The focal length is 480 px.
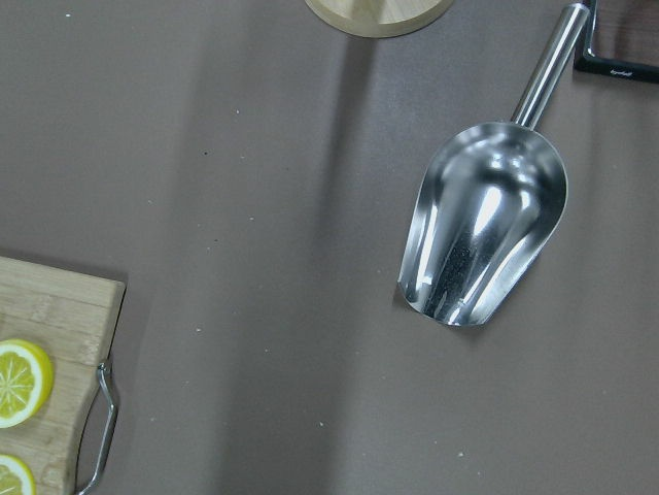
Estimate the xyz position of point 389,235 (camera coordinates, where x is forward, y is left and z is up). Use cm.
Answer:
(37.5, -4.6, 0.8)

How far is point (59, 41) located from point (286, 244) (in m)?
0.275

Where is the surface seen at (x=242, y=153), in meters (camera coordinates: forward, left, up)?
(0.392, 0.073, 0.076)

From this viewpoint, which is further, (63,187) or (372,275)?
(63,187)

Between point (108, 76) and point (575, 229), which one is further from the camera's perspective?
point (108, 76)

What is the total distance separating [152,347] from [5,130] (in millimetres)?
231

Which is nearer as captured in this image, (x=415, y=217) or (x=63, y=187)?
(x=415, y=217)

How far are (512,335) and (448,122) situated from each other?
0.174m

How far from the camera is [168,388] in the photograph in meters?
0.369

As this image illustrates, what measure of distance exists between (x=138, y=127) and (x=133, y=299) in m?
0.144

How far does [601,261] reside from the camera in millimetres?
360

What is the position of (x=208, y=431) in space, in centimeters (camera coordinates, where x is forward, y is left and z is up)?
(36.3, 9.3, -14.1)

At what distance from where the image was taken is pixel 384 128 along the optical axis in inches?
15.25

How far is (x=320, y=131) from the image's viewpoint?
1.281ft

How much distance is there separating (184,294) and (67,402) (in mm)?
115

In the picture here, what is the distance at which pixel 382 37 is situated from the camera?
399 mm

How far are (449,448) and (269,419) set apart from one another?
0.444ft

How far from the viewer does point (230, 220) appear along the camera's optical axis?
1.264ft

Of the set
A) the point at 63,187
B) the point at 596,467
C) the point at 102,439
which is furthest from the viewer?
the point at 63,187

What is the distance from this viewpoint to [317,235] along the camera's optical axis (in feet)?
1.242

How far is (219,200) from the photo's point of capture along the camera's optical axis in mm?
388

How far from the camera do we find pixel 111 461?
36.4 centimetres

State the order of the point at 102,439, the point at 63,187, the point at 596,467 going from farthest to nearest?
1. the point at 63,187
2. the point at 102,439
3. the point at 596,467
